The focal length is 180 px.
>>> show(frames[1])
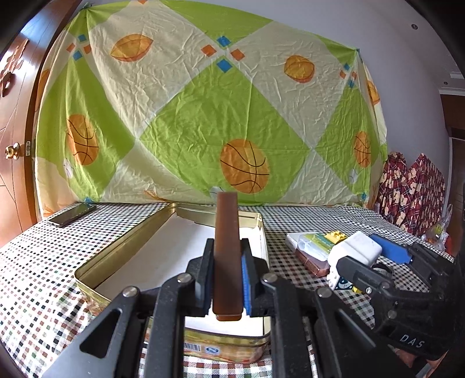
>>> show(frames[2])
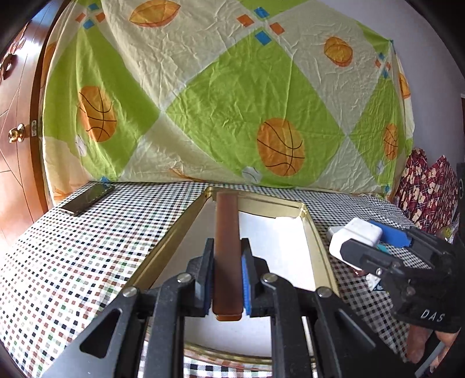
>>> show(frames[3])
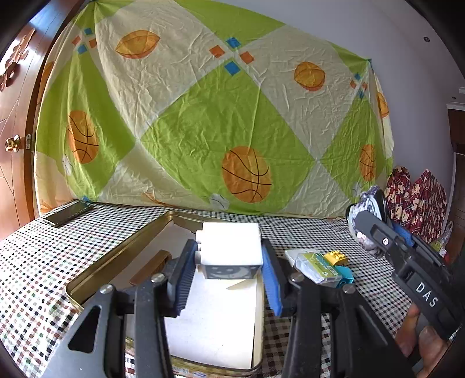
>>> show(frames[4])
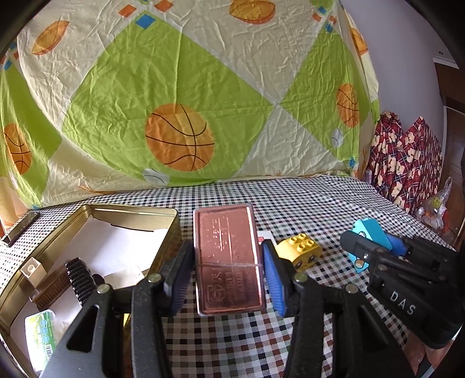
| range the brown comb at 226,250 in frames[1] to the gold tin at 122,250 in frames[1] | 18.6 cm. |
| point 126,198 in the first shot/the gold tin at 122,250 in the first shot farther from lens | Point 126,198 in the first shot. |
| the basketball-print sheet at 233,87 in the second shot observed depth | 36.6 cm. |
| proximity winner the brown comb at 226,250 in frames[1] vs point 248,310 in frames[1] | Point 248,310 in frames[1]. |
